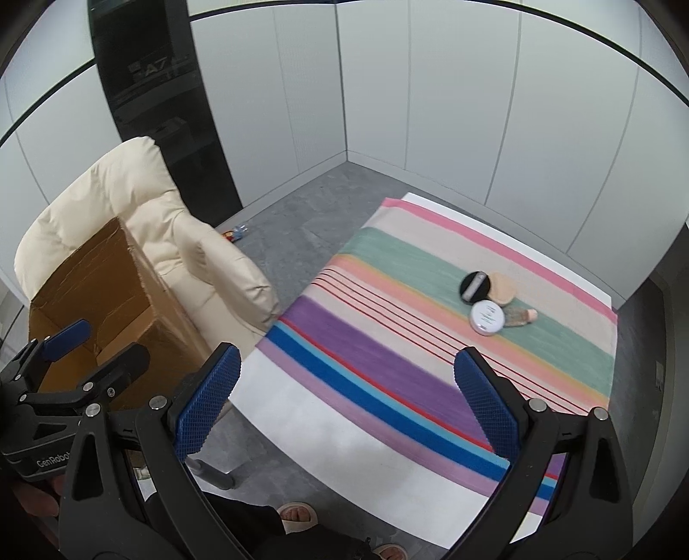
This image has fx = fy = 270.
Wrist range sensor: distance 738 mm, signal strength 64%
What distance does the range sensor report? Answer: 738 mm
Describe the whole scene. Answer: A table with a colourful striped cloth stands on a grey floor in a room with pale panelled walls, and a small group of round items and a little bottle sits on the cloth. To the left, an open brown box rests on a cream padded chair. Black gripper arms with blue textured pads reach in from the bottom, where a person's feet are also visible.
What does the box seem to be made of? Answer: It seems to be made of brown cardboard.
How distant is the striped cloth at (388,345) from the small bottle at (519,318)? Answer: roughly 8.6 inches
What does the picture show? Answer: A gripper's view of a table covered with a striped cloth, with a few small round items and a little bottle on it, beside a cream padded chair holding a box.
